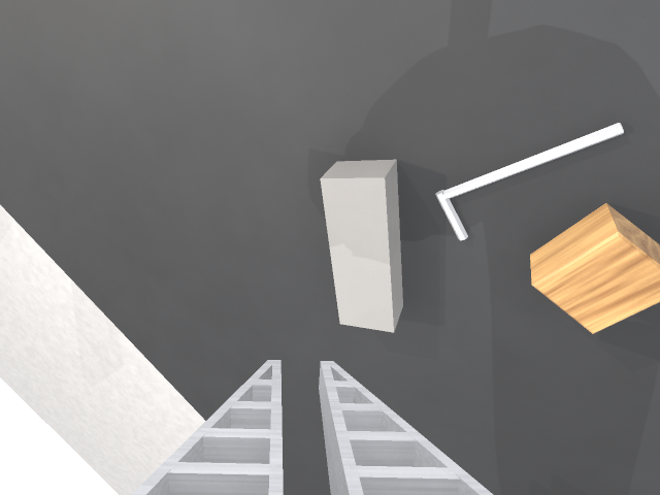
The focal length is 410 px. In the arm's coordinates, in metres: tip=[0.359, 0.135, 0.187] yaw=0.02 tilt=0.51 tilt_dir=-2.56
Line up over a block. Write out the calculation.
Block: at (365, 241)
Where the gripper would land: (365, 254)
Error right in the image ≈ -0.001 m
Error up in the image ≈ 0.008 m
Image right, in the arm's axes = (cos(yaw), sin(yaw)) = (cos(0.02), sin(0.02)) = (1.000, 0.020)
Image up, in the arm's axes = (-sin(yaw), cos(yaw)) = (-0.020, 1.000)
Move = error right × image right + error up × image up = -0.001 × (1.000, 0.020) + 0.008 × (-0.020, 1.000) = (-0.001, 0.008) m
Goal = tip + move = (0.359, 0.135) + (-0.001, 0.008) = (0.358, 0.143) m
Distance to move = √((-0.001)² + 0.008²) = 0.008 m
Lined up already (within 0.02 m)? 0.008 < 0.02, so yes
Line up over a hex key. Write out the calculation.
Hex key: at (519, 168)
Where the gripper would land: (365, 254)
Error right in the image ≈ 0.060 m
Error up in the image ≈ 0.054 m
Image right, in the arm's axes = (cos(yaw), sin(yaw)) = (cos(0.02), sin(0.02)) = (1.000, 0.020)
Image up, in the arm's axes = (-sin(yaw), cos(yaw)) = (-0.020, 1.000)
Move = error right × image right + error up × image up = 0.060 × (1.000, 0.020) + 0.054 × (-0.020, 1.000) = (0.059, 0.055) m
Goal = tip + move = (0.359, 0.135) + (0.059, 0.055) = (0.418, 0.190) m
Distance to move = √(0.059² + 0.055²) = 0.081 m
Lined up already (within 0.02 m)? 0.081 ≥ 0.02, so no
